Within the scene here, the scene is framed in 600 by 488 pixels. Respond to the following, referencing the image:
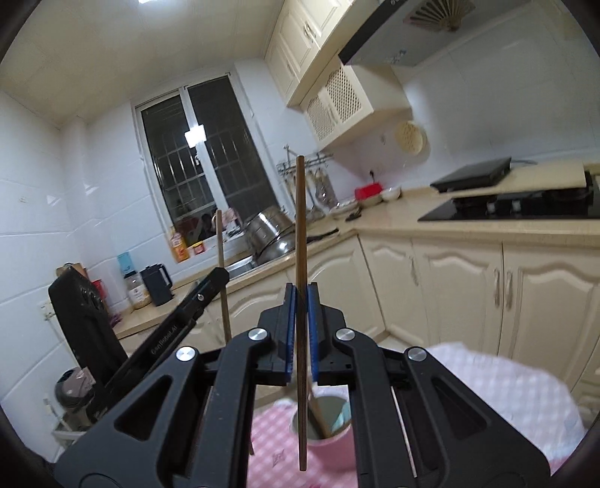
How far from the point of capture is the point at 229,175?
1644 mm

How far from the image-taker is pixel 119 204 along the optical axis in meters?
1.276

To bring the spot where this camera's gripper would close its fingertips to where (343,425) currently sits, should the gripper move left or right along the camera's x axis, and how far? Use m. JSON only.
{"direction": "right", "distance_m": 0.044}

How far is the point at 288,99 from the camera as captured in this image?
1.566 metres

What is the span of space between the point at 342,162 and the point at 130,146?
1707mm

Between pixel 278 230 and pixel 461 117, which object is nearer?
pixel 461 117

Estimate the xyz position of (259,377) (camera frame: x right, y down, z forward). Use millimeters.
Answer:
(-15, 49, 66)

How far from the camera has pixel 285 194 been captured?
1.702 m

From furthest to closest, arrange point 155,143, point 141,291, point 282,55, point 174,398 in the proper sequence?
point 155,143 > point 282,55 > point 141,291 > point 174,398

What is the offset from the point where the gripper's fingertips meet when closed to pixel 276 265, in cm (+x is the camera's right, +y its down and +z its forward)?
(-12.2, 13.0, 96.5)

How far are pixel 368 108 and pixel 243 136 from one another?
1004mm

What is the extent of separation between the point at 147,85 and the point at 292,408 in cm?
218.4

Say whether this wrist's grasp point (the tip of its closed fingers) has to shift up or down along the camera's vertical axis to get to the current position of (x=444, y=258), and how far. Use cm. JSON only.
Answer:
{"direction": "down", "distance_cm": 6.0}

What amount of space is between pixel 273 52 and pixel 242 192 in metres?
1.148

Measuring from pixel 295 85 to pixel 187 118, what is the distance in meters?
0.881

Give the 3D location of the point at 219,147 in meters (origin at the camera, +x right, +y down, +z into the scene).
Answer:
(-0.630, -0.635, 1.610)

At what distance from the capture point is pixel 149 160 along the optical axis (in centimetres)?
143.0

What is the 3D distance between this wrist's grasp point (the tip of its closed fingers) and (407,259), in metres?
0.900

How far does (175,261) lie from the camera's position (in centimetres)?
144.9

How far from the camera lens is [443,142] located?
1.050m

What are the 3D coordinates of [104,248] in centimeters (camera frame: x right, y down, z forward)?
(-137.1, 12.0, 116.9)

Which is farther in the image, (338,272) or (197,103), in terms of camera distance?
(197,103)

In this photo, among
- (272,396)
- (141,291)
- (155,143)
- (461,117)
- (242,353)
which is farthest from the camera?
(155,143)

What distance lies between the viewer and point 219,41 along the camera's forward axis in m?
1.193

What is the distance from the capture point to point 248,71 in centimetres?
156.3

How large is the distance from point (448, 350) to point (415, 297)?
688 mm

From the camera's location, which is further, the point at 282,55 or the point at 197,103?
the point at 197,103
